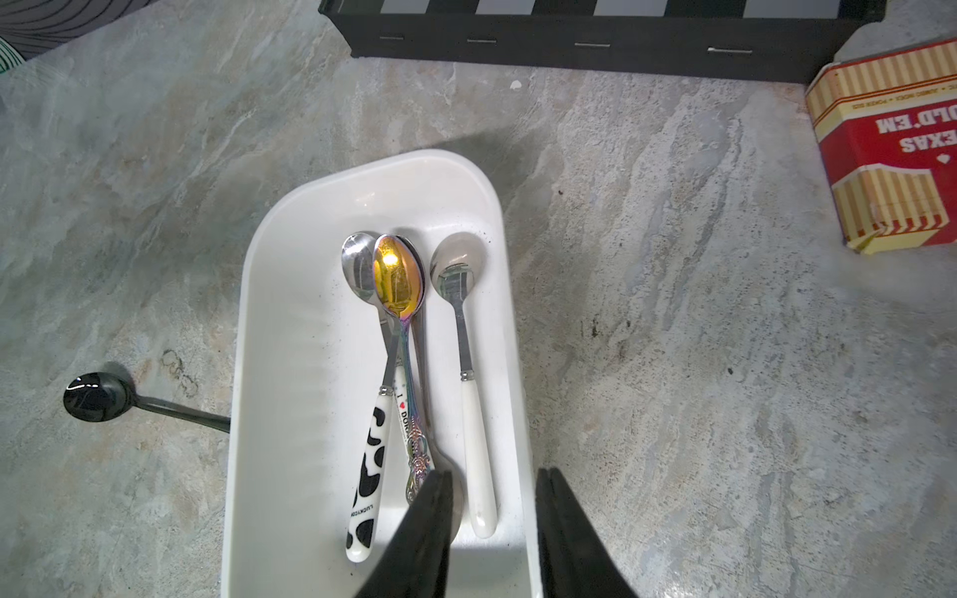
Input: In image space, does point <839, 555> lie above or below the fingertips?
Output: In the frame, point <839, 555> is below the fingertips.
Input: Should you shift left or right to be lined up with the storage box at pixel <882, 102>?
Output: right
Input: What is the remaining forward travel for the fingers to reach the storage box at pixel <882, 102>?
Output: 13.1 cm or so.
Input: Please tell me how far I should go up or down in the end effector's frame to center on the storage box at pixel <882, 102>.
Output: Roughly 9.4 cm up.
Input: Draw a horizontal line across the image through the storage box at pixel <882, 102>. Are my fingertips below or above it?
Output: In the image, the fingertips are below the storage box at pixel <882, 102>.
